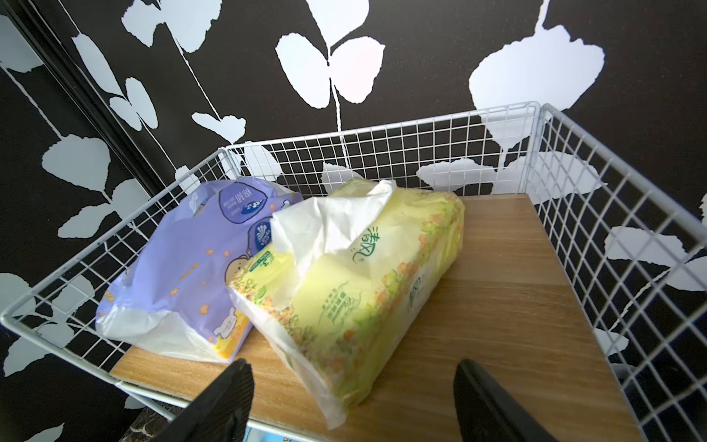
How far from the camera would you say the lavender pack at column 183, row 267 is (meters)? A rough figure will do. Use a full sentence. The camera is separated from the lavender pack at column 183, row 267 by 0.14 meters.
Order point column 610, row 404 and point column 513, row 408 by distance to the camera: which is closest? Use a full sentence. Looking at point column 610, row 404 and point column 513, row 408, the camera sits closer to point column 513, row 408.
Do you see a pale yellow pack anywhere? yes
